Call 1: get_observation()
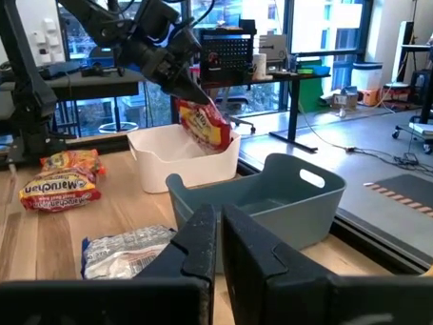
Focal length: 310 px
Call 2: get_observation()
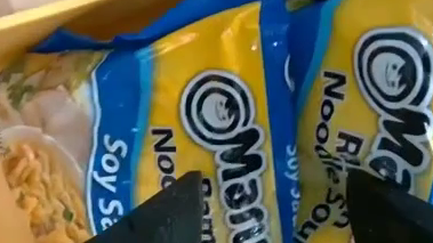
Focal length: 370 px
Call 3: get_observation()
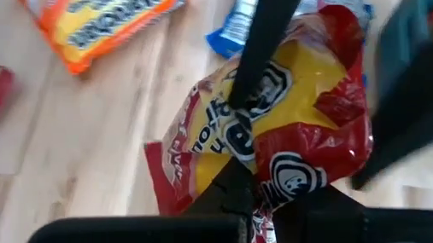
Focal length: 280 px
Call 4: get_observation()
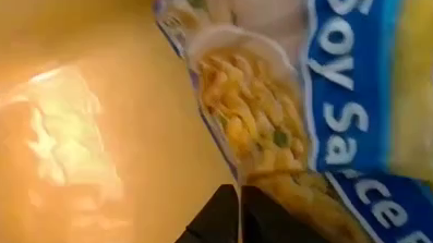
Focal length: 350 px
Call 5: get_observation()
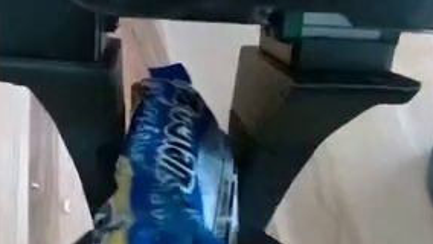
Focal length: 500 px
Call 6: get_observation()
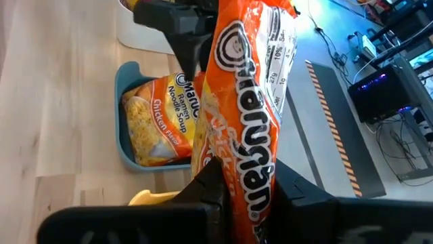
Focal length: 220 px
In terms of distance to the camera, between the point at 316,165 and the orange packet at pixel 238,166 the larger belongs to the point at 316,165.
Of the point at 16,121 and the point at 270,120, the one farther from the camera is the point at 16,121.
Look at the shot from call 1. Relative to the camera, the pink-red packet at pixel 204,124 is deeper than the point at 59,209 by 0.135 m.
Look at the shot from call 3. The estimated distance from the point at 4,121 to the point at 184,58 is 0.159 m.
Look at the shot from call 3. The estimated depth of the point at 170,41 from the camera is 0.259 m.
